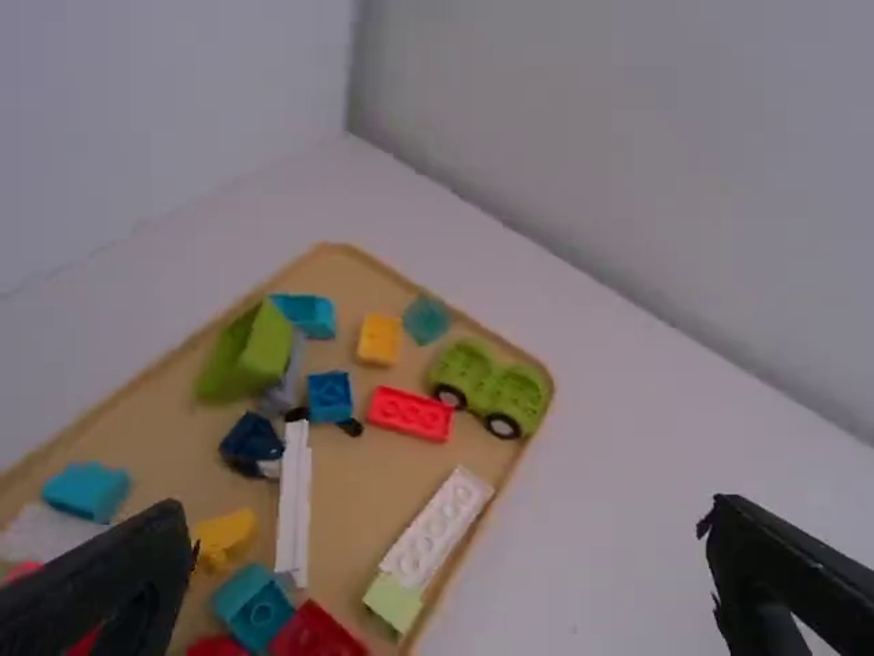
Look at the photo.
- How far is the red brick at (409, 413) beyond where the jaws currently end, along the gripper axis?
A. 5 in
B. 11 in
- B
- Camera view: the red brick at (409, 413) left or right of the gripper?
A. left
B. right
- A
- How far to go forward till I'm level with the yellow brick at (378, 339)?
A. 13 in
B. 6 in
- A
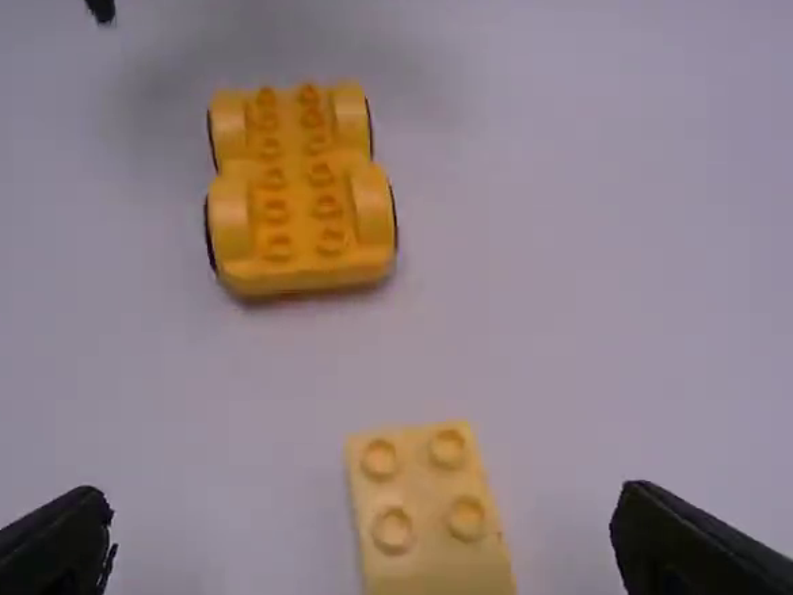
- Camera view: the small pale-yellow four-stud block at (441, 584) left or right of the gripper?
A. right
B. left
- A
